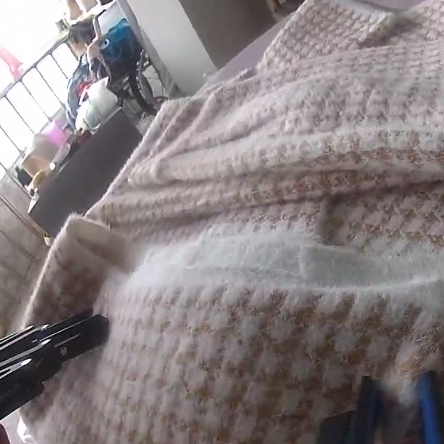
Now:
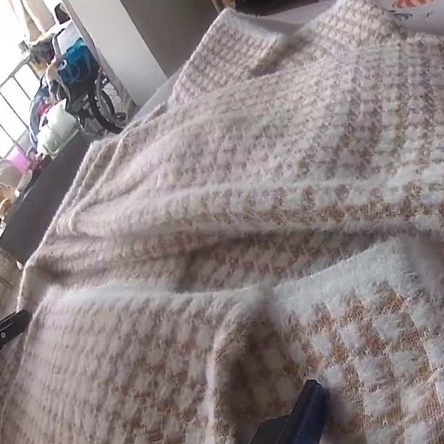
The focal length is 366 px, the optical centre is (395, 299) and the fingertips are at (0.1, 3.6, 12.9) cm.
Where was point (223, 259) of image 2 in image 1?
[374, 206]
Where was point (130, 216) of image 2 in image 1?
[263, 152]
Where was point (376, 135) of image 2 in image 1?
out of view
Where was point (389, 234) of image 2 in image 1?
out of view
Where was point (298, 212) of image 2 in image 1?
out of view
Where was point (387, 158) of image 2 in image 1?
out of view
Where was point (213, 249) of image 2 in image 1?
[362, 195]
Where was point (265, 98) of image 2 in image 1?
[396, 65]
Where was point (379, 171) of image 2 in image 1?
out of view
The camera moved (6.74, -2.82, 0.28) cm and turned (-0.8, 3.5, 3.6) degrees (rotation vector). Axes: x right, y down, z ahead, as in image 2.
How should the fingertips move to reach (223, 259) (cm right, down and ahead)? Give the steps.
Match in image 1: (374, 206)
Lens distortion: too large to triangulate
Depth ≈ 16.2 cm
Right of the camera ≈ -8.3 cm
Down from the camera ≈ -2.0 cm
From the fingertips = (right, down, depth) − fingertips = (-8.3, -2.0, 16.2) − (0.1, 3.6, 12.9) = (-8.4, -5.6, 3.3) cm
Between the fingers? no
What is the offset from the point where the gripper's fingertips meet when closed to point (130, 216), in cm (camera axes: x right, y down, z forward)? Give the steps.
Match in image 1: (263, 152)
Lens distortion: too large to triangulate
Depth ≈ 16.7 cm
Right of the camera ≈ -15.3 cm
Down from the camera ≈ -4.8 cm
From the fingertips = (right, down, depth) − fingertips = (-15.3, -4.8, 16.7) − (0.1, 3.6, 12.9) = (-15.4, -8.4, 3.8) cm
Between the fingers? no
